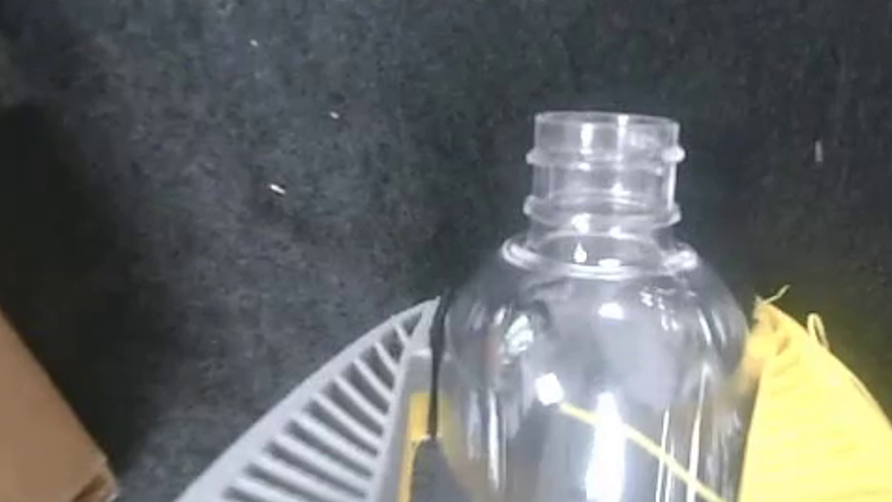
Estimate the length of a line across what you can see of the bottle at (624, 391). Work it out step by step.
True span ≈ 3.9 cm
Edges: (437, 390), (739, 392)
Apparent span = √((739 - 437)² + (392 - 390)²) = 302 px
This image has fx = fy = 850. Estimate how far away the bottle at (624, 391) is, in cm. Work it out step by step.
Distance = focal length × true span / apparent span = 850 × 3.9 / 302 = 11.0 cm
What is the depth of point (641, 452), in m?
0.102
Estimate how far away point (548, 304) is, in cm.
10.5
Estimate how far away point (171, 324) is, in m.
0.136
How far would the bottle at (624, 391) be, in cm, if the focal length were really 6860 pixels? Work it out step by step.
Distance = focal length × true span / apparent span = 6860 × 3.9 / 302 = 88.6 cm
